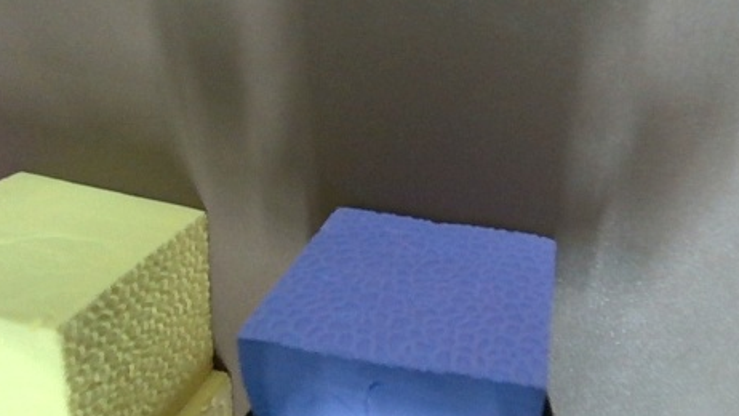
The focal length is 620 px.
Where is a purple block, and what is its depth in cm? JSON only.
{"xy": [395, 351], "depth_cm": 11.7}
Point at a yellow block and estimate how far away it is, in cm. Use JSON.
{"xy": [71, 314], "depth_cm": 13.4}
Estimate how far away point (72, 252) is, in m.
0.15
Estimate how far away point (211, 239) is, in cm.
18.4
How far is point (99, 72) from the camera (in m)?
0.17
